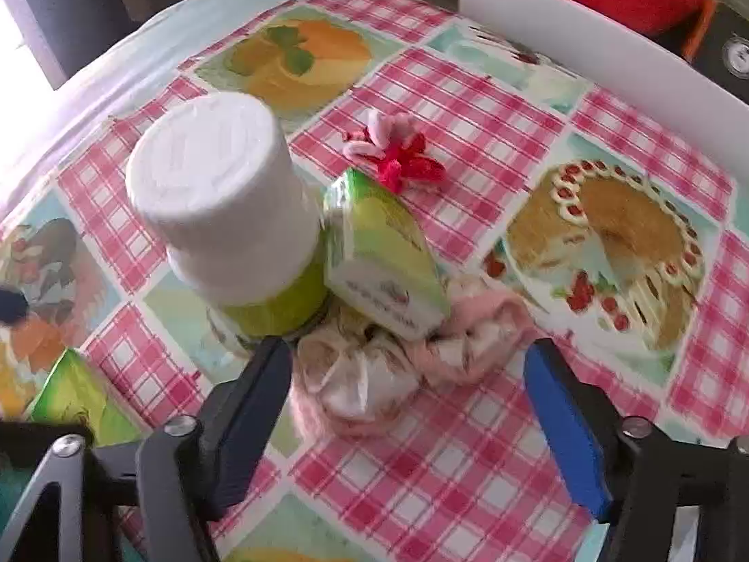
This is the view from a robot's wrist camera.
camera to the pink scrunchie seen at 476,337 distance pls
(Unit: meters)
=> Maybe 0.163 meters.
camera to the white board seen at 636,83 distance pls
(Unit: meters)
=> Maybe 0.287 meters.
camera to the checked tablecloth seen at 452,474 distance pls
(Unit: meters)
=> Maybe 0.152 meters.
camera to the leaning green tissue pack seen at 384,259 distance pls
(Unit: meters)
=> Maybe 0.138 meters.
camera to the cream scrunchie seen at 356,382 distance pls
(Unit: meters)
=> Maybe 0.153 meters.
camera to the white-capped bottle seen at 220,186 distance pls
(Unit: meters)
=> Maybe 0.102 meters.
